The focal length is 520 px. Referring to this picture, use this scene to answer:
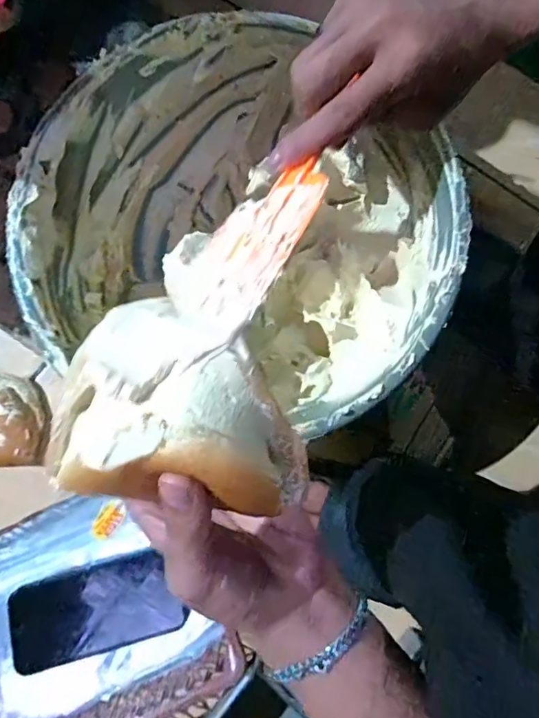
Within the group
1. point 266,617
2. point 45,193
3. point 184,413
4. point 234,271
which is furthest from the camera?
point 45,193

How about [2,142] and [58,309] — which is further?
[2,142]

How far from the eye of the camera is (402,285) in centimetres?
52.4

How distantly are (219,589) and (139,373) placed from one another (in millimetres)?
108

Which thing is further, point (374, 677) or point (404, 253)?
point (404, 253)

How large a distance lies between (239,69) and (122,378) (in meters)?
0.432

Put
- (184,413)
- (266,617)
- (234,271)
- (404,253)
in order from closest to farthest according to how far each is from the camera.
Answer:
(184,413)
(234,271)
(266,617)
(404,253)

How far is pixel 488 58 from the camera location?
26.9cm

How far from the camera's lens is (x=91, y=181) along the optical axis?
54.0cm

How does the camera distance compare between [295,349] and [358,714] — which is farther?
[295,349]

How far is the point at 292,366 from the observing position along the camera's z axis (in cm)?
52.5

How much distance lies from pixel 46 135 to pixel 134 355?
1.128 ft

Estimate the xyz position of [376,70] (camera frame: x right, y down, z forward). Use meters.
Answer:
(0.053, -0.142, 0.235)

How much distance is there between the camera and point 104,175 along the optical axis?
553 millimetres

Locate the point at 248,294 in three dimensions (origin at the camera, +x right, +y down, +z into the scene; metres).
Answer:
(-0.009, -0.031, 0.240)

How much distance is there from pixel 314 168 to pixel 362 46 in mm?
63

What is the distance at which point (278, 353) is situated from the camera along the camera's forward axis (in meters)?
0.523

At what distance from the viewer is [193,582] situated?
251 millimetres

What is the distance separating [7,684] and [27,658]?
0.081 feet

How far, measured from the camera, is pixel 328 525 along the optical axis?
0.534 metres

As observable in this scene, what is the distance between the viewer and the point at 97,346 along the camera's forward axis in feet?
0.766

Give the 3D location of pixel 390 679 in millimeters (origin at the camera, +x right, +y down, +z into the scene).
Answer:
(65, 167, 303)

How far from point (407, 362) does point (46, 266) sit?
333 millimetres
